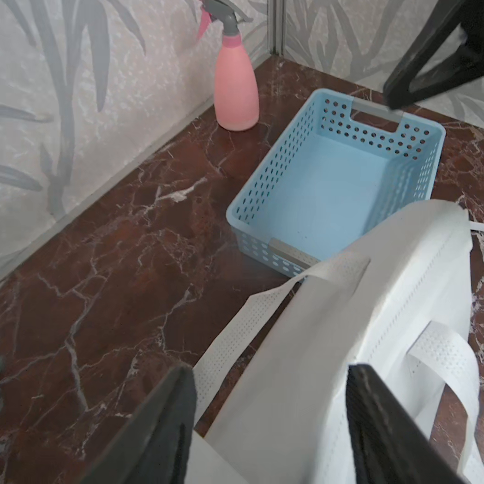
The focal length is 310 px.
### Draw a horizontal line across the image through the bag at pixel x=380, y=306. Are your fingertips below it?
Yes.

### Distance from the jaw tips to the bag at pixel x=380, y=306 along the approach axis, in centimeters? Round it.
5 cm.

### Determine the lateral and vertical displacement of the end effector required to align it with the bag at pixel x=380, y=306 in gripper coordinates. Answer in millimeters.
55 mm to the right and 24 mm down.

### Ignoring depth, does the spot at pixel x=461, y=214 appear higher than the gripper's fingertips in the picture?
Yes.

